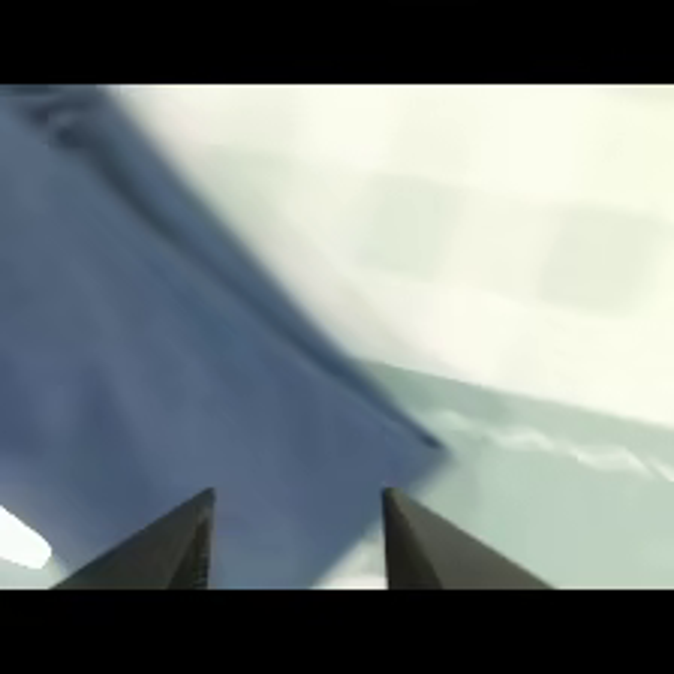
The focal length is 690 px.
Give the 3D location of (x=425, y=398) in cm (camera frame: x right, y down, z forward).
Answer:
(5.8, 1.1, 30.3)

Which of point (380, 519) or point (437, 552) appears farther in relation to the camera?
point (380, 519)

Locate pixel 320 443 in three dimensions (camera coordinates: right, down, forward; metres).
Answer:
(0.013, 0.033, 0.327)

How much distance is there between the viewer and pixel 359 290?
303 mm

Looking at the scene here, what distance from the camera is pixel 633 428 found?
0.897 ft

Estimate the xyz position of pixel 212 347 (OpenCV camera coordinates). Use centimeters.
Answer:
(-3.9, -1.3, 33.5)

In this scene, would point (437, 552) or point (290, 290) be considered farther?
point (290, 290)

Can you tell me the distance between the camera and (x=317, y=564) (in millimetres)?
342

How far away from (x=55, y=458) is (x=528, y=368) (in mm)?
252

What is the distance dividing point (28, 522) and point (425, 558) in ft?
1.01

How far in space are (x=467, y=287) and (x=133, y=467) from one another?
0.648 feet

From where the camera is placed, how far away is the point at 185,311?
1.104ft

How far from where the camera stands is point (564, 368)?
278 millimetres

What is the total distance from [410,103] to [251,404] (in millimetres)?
152

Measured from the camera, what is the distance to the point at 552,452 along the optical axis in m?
0.29

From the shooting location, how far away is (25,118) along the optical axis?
33.4 centimetres

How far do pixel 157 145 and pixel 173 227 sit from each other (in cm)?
3.8

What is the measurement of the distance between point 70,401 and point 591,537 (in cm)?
26.2

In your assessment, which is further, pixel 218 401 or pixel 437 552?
pixel 218 401

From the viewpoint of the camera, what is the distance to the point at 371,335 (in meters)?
0.31

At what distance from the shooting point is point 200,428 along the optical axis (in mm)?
348
